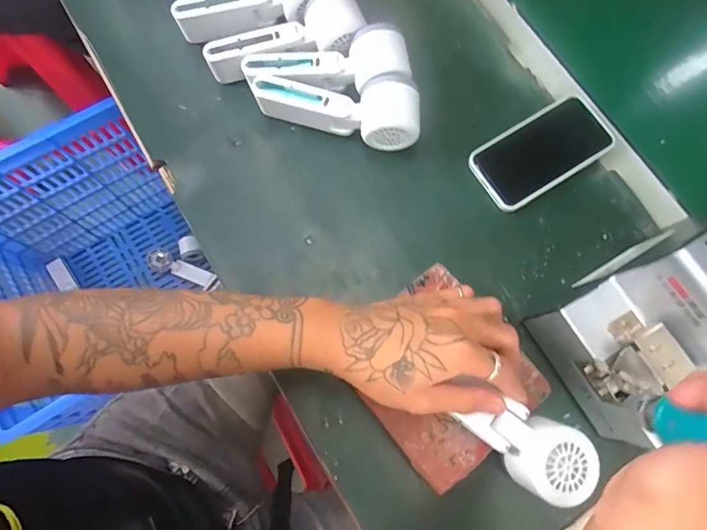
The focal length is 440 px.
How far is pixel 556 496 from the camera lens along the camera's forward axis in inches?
12.87

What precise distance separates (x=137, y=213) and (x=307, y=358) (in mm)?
1032

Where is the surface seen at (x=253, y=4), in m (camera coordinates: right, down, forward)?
(-0.104, -0.271, 0.457)

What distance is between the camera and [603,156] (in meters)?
0.462

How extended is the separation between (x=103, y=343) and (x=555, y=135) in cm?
46.0

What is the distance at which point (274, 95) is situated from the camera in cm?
43.2

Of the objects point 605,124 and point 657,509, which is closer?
point 657,509

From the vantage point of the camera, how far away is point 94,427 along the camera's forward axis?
0.521 m

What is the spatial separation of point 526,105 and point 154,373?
0.444m

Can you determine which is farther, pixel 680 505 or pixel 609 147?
pixel 609 147

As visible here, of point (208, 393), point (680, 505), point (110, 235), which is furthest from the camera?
point (110, 235)

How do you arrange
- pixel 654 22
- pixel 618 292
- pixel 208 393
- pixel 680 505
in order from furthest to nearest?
pixel 654 22, pixel 208 393, pixel 618 292, pixel 680 505

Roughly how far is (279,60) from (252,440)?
0.455 metres

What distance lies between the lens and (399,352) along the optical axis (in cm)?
30.3

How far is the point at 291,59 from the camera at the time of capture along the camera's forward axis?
1.442 ft

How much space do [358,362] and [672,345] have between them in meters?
0.224

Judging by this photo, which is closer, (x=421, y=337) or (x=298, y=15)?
(x=421, y=337)

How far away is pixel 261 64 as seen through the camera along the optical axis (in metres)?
0.439

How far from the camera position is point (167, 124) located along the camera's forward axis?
0.484m

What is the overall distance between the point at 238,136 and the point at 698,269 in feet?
1.359

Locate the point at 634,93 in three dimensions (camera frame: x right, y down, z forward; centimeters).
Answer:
(65.2, -39.8, 101.6)

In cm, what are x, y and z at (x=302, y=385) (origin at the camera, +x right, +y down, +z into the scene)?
(-4.7, 11.2, 40.5)

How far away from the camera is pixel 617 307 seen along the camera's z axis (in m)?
0.347
